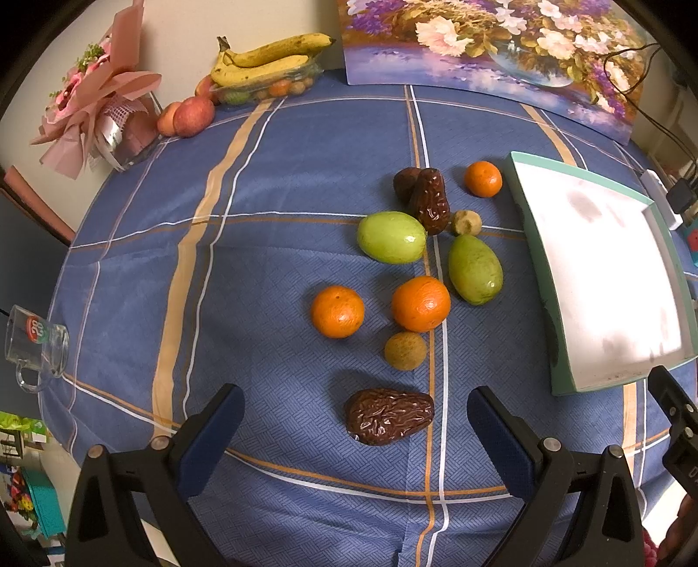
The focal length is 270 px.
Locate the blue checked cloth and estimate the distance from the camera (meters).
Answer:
[284,183], 0.245 meters

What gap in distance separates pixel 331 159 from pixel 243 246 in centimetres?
12.9

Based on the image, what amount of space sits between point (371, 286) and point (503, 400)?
12.9 cm

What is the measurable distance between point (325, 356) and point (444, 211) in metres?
0.14

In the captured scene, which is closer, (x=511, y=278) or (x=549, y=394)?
(x=549, y=394)

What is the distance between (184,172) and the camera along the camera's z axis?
0.28m

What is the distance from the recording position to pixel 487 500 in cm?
13.3

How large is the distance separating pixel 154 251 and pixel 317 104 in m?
0.29

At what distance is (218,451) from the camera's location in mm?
75

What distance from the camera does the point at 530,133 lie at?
24.7 cm

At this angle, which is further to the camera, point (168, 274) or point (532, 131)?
point (532, 131)

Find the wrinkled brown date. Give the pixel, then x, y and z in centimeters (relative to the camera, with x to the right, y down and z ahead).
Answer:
(389, 417), at (2.1, 6.4, 14.4)

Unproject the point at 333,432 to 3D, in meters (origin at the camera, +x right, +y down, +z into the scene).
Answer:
(-0.013, 0.085, 0.165)

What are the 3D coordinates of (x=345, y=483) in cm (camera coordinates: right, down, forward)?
(-0.5, 11.6, 14.8)

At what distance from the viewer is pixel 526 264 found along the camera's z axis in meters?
0.19

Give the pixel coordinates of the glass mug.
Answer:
[37, 345]

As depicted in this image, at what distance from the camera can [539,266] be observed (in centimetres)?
17.5

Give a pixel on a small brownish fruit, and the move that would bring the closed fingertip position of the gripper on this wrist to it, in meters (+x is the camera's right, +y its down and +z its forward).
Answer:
(405, 350), offset (0.032, -0.008, 0.030)

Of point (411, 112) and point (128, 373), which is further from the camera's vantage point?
point (411, 112)

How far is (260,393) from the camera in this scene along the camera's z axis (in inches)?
7.03

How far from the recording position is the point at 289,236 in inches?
8.72
